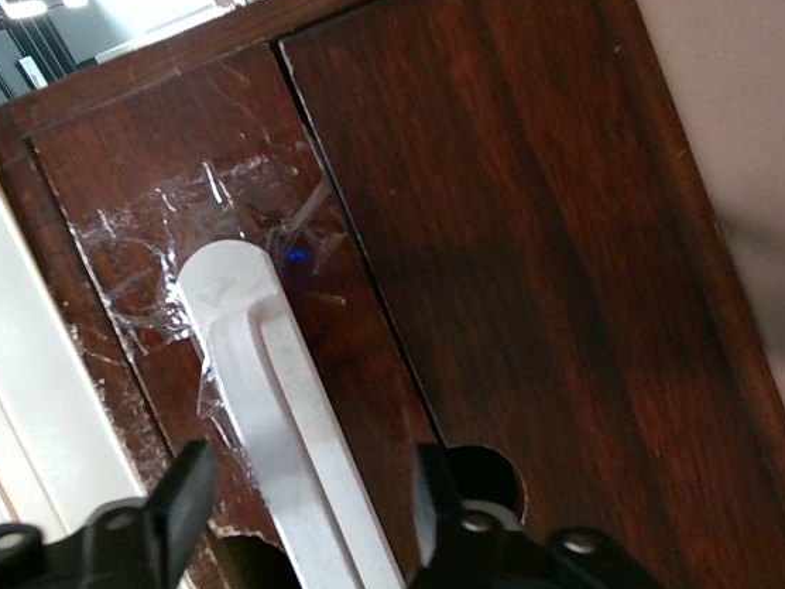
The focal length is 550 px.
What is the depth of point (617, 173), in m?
0.184
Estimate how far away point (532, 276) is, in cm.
18.4
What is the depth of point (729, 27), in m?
0.154
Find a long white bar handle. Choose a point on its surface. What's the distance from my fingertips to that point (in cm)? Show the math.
Where the fingertips would meet: pixel (305, 437), depth ≈ 16.3 cm
Long white bar handle: pixel (243, 318), depth ≈ 15.6 cm
Ahead = object depth - fingertip depth = 15.6 - 16.3 = -0.7 cm
Right of the fingertips ≈ -1.7 cm
Down from the fingertips ≈ -3.6 cm
Straight-line distance = sqrt(ahead^2 + right^2 + down^2) = sqrt((-0.7)^2 + (-1.7)^2 + (-3.6)^2) = 4.0 cm
